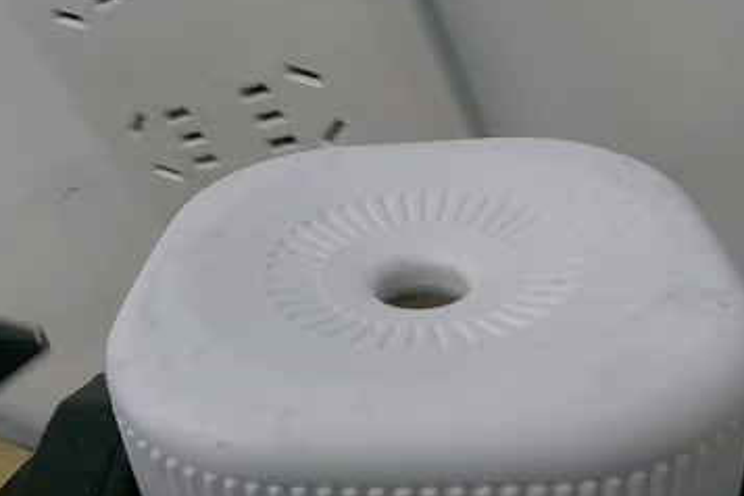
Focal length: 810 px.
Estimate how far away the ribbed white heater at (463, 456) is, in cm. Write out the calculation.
Real size ≈ 4.9 cm
Edges: (130, 456), (742, 456)
Size in pixels = 742 − 130 = 612 px
Distance = focal length × real size ÷ size in pixels = 810 × 4.9 ÷ 612 = 6.5 cm
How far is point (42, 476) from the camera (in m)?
0.07
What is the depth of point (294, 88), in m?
0.17
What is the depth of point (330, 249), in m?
0.08
